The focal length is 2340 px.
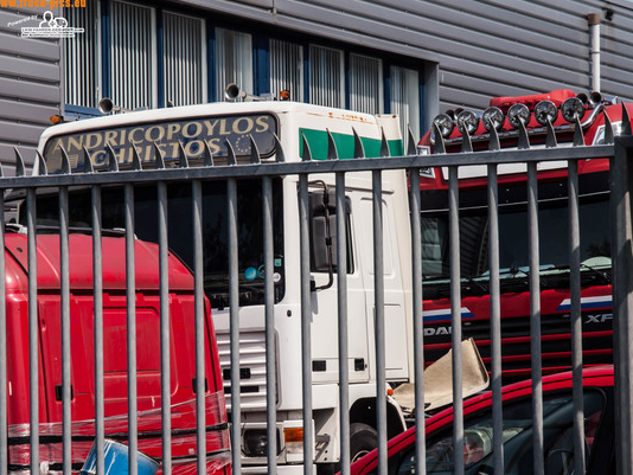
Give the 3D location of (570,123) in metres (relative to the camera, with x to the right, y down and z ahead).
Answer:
(2.18, -0.98, 20.09)

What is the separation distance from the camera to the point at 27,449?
12.6 metres

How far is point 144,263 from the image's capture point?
14980mm

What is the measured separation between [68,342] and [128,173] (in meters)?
0.73

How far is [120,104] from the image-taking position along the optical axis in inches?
1137

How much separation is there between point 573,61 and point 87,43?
14.0 meters

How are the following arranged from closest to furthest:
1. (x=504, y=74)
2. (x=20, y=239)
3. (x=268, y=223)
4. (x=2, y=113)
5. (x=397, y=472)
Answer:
(x=268, y=223)
(x=397, y=472)
(x=20, y=239)
(x=2, y=113)
(x=504, y=74)

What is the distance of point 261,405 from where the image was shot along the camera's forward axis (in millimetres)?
17555

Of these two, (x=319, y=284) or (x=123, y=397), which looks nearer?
(x=123, y=397)

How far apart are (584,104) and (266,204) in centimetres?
1253

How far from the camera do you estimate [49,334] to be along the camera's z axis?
13.6m

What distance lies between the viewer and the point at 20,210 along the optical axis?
19.7m

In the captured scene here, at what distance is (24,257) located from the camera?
45.3 feet

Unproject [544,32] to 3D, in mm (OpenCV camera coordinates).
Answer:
(3811, -3425, 39075)

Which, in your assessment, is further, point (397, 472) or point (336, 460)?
point (336, 460)

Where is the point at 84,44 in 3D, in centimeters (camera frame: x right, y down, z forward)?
(-280, -233, 2827)

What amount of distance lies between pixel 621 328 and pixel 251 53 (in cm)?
2476

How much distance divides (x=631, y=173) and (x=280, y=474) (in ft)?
33.0

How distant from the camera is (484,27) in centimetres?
3692

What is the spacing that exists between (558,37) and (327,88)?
270 inches

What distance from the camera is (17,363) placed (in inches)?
523

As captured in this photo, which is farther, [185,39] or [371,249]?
[185,39]

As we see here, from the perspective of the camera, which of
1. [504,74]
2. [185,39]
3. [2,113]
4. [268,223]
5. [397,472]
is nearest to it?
[268,223]
